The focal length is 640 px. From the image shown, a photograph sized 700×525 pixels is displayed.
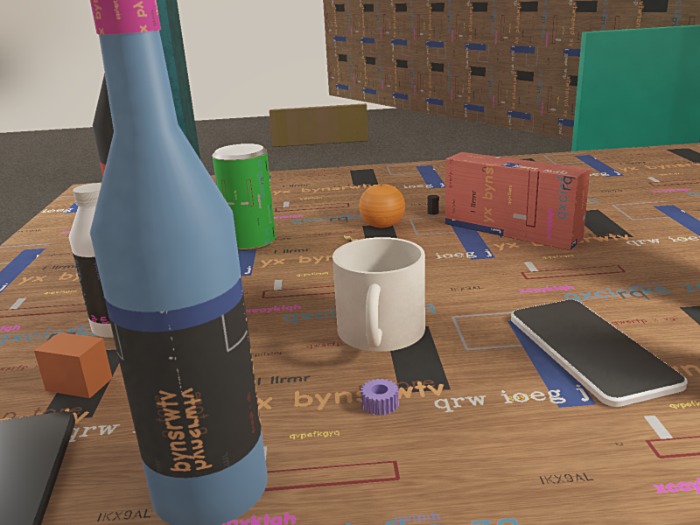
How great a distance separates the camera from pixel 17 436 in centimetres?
46.8

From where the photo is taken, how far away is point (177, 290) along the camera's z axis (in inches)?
12.85

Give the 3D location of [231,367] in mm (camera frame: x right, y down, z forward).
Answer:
(-67, 59, 361)

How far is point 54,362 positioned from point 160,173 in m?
0.279

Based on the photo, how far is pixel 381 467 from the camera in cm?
43.0

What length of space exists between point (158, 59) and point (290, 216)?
0.601m

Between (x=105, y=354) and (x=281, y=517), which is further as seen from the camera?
(x=105, y=354)

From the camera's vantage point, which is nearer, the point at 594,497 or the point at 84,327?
the point at 594,497

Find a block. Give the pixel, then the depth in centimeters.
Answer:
(73, 364), 51.2 centimeters

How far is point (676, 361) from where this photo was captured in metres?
0.527

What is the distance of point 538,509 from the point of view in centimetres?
38.9

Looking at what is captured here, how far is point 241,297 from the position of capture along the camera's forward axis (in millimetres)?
366

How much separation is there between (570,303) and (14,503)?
1.595 ft

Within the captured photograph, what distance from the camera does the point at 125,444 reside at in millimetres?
465

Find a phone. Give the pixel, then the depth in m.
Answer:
(598,353), 0.529 m

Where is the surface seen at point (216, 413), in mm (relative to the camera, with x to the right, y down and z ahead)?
(-76, 86, 362)

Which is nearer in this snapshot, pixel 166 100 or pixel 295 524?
pixel 166 100

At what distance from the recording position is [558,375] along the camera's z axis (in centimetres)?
51.7

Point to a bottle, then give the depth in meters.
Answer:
(173, 289), 0.326 meters

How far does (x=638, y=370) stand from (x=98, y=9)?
0.451 m

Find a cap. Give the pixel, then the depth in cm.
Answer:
[432,205], 88.0 cm
